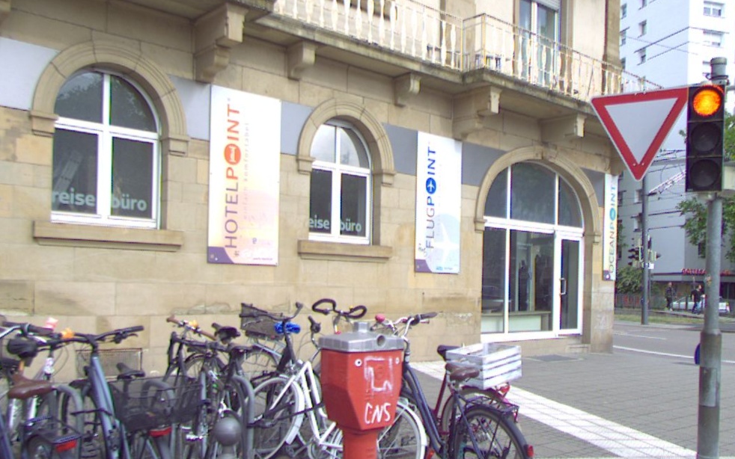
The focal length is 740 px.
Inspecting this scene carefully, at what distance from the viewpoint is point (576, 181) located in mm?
15550

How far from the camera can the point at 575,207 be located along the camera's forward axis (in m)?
16.1

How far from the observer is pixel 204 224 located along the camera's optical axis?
9490mm

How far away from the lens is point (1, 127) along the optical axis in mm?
7880

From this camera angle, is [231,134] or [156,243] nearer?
[156,243]

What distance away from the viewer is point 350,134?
11.5m

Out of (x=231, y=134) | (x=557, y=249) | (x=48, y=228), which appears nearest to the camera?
(x=48, y=228)

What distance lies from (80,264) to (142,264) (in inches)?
29.2

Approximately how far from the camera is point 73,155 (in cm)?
1059

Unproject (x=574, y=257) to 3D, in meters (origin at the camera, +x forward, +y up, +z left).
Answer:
(16.18, -0.59, -4.46)

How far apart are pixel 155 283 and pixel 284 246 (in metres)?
2.00

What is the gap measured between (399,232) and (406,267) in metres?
0.55

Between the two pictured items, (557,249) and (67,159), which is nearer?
(67,159)

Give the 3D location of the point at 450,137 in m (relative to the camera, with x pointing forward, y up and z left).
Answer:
(12.71, 1.49, -1.38)

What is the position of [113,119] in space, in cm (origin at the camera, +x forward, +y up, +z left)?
(1098, 155, 374)

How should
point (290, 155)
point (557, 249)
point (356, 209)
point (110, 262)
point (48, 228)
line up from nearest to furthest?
point (48, 228)
point (110, 262)
point (290, 155)
point (356, 209)
point (557, 249)

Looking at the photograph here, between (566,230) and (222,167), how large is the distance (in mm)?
8352

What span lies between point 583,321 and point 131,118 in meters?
10.1

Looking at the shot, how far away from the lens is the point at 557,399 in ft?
29.3

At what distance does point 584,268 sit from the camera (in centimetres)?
1587

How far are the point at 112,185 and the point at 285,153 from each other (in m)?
2.61

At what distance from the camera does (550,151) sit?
1476 centimetres

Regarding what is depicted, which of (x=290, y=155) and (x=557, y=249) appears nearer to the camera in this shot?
(x=290, y=155)
